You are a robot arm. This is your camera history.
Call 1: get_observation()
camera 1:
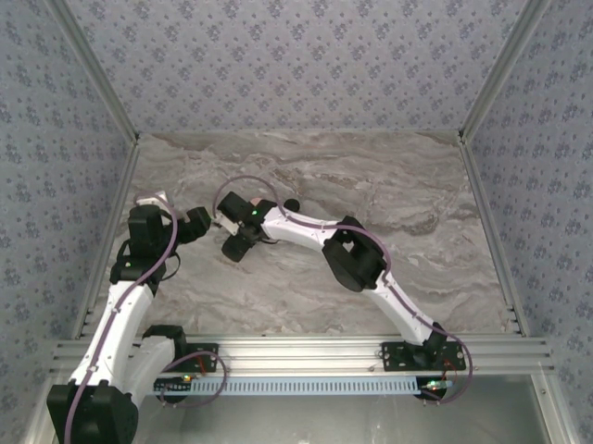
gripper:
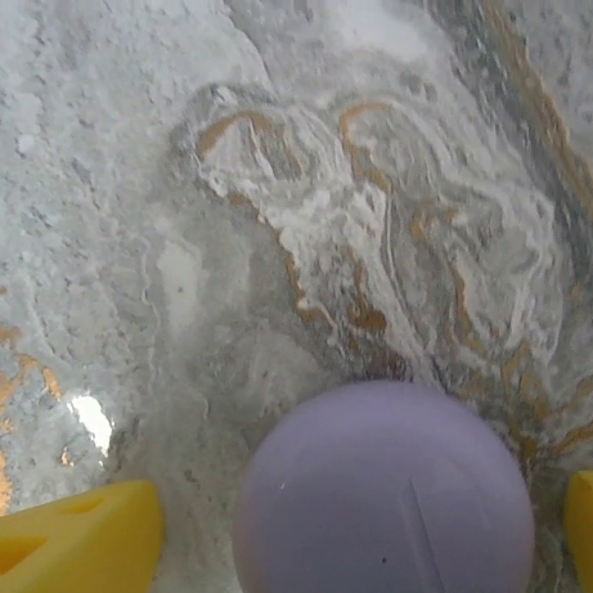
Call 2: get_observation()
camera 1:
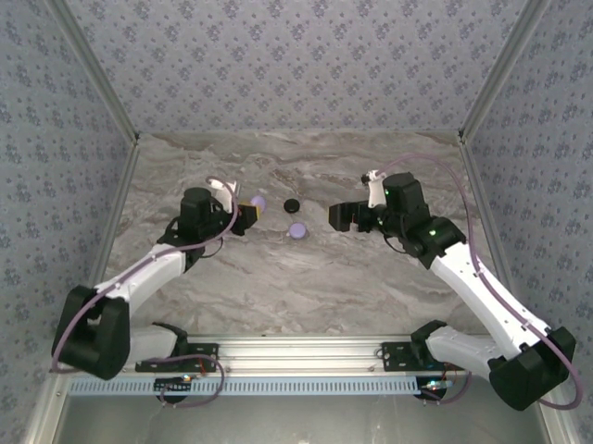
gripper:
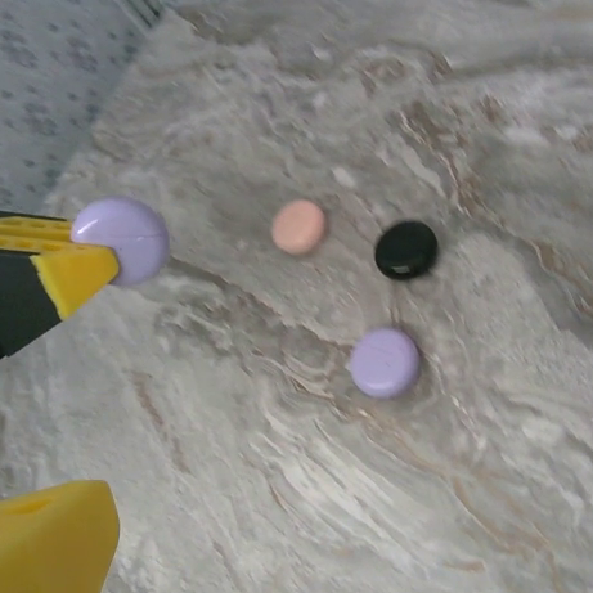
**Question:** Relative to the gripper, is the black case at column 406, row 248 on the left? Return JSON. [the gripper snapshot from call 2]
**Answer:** {"value": false}

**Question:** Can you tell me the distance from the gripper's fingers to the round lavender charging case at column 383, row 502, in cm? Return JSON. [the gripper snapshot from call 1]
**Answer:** {"value_cm": 2.2}

